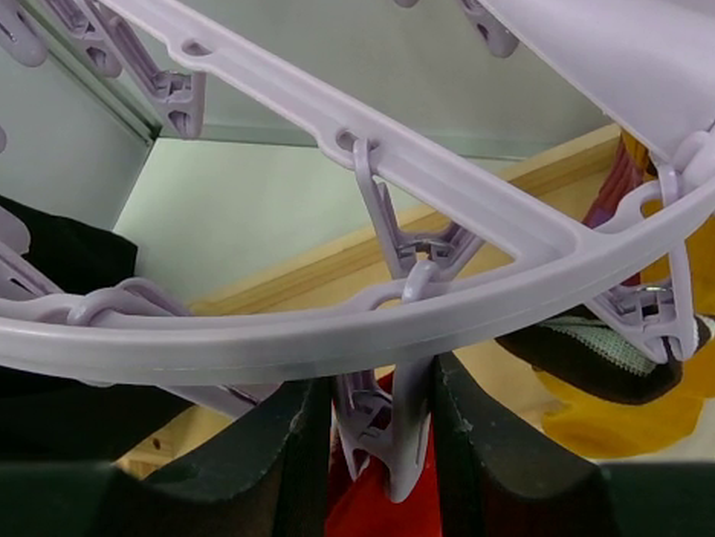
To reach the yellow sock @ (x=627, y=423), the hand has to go right.
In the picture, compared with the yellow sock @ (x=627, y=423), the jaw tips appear higher.
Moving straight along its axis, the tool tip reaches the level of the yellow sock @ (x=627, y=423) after 3.7 in.
